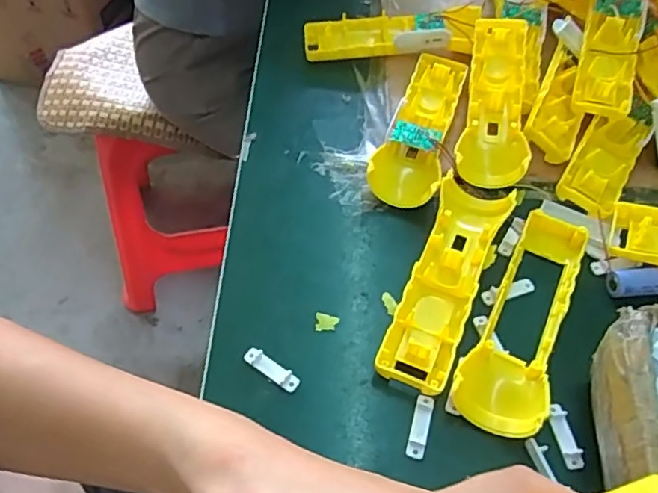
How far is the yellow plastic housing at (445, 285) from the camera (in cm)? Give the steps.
Edges: (477, 197), (406, 384)
Real size ≈ 13.1 cm
Apparent size = √((477 − 406)² + (384 − 197)²) = 200 px
Focal length ≈ 600 px
Distance from the camera = focal length × real size ÷ apparent size = 600 × 13.1 ÷ 200 = 39.3 cm
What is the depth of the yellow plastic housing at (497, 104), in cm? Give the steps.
Edges: (492, 19), (492, 189)
Real size ≈ 13.4 cm
Apparent size = 189 − 19 = 170 px
Distance from the camera = focal length × real size ÷ apparent size = 600 × 13.4 ÷ 170 = 47.3 cm
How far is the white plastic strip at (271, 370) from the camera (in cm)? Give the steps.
Edges: (246, 351), (297, 387)
Real size ≈ 3.7 cm
Apparent size = √((297 − 246)² + (387 − 351)²) = 62 px
Distance from the camera = focal length × real size ÷ apparent size = 600 × 3.7 ÷ 62 = 35.8 cm
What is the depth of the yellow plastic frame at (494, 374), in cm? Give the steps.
Edges: (539, 209), (489, 432)
Real size ≈ 14.6 cm
Apparent size = √((539 − 489)² + (432 − 209)²) = 229 px
Distance from the camera = focal length × real size ÷ apparent size = 600 × 14.6 ÷ 229 = 38.3 cm
